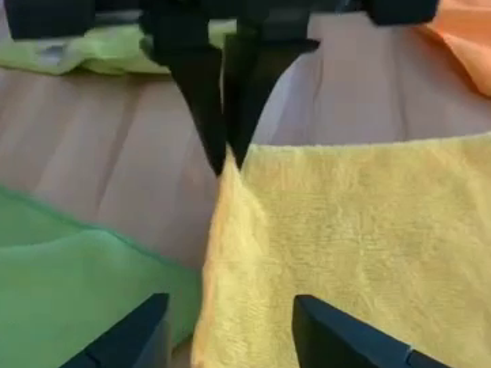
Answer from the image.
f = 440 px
To bring the yellow towel seen at x=463, y=238 to the middle of the view, should the image content be dragged right or left?

left

For someone facing the lens head-on, which arm, left or right, would have to reach across their body to touch the yellow towel seen at x=463, y=238?

right

